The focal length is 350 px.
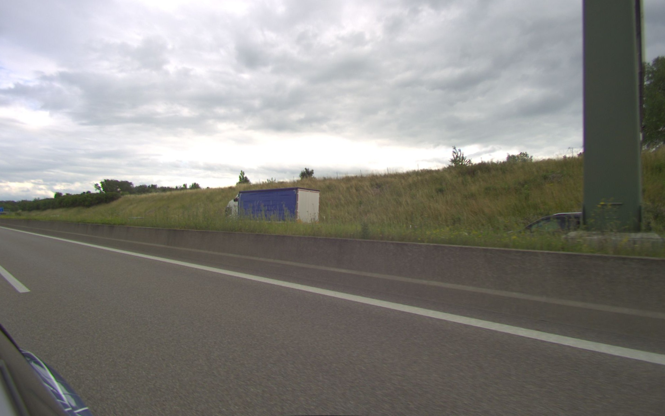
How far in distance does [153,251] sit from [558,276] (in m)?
12.6

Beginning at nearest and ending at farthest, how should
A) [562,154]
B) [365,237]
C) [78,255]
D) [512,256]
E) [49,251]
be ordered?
[512,256]
[365,237]
[78,255]
[49,251]
[562,154]

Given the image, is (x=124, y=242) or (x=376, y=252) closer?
(x=376, y=252)

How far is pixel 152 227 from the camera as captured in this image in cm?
1455

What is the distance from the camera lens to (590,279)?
4371 millimetres

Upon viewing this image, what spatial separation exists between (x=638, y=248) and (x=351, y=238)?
15.6ft

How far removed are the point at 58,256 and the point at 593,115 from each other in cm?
1588

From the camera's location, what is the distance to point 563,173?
3434 centimetres

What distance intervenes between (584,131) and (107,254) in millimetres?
14658

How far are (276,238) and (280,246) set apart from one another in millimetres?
240

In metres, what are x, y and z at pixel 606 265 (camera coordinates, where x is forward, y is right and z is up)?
(4.30, 3.47, -0.71)

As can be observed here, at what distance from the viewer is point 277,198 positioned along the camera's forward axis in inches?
1116

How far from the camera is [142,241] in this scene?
13728mm

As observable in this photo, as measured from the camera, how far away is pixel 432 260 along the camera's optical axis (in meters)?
5.74

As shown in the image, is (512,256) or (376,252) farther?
(376,252)

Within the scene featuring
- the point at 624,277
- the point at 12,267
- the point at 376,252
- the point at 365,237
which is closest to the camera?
the point at 624,277

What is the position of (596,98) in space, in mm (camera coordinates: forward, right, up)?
(5995, 4664, 1818)

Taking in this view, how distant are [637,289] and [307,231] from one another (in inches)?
259

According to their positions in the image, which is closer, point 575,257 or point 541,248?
point 575,257

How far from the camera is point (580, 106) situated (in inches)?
245

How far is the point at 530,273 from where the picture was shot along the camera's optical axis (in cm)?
478

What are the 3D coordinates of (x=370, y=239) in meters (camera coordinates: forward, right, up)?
(6.75, 0.84, -0.62)

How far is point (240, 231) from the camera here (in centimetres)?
1061
